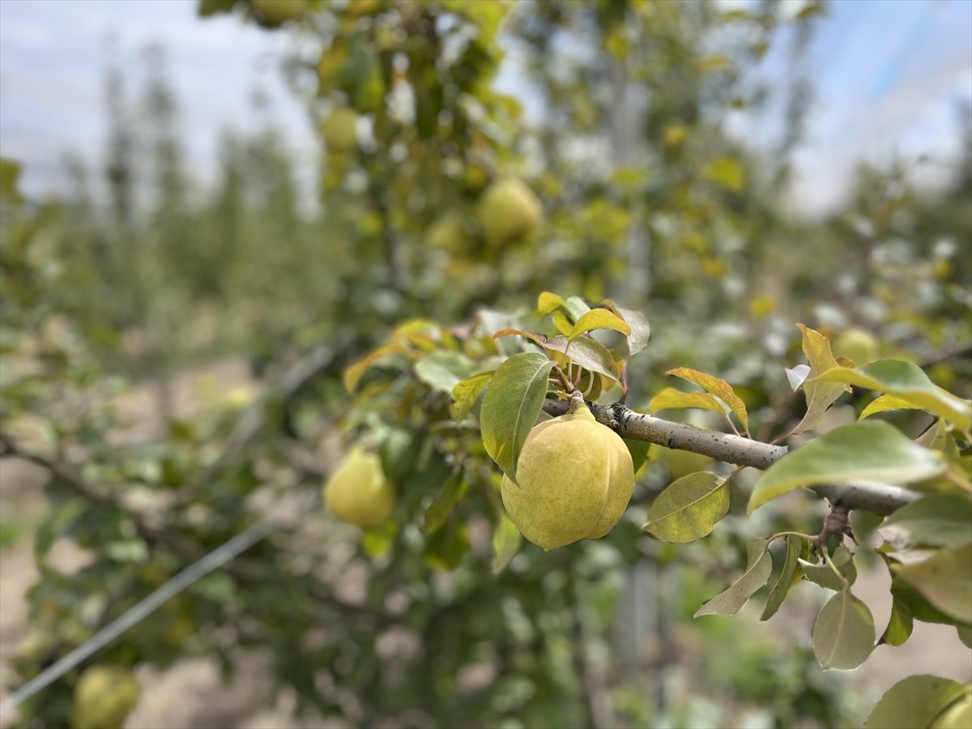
farther of the spot at column 956, row 535 and the yellow pear located at column 569, row 481: the yellow pear located at column 569, row 481
3D distance between the tree branch located at column 735, row 455 and the yellow pear located at column 569, row 481: 9.3 cm
the spot at column 564, row 509 depth estimate: 48.6 cm
the spot at column 939, row 497 ↔ the green leaf located at column 850, row 461 distance: 6.9 cm
depth to the tree branch located at column 735, row 455: 44.6 cm
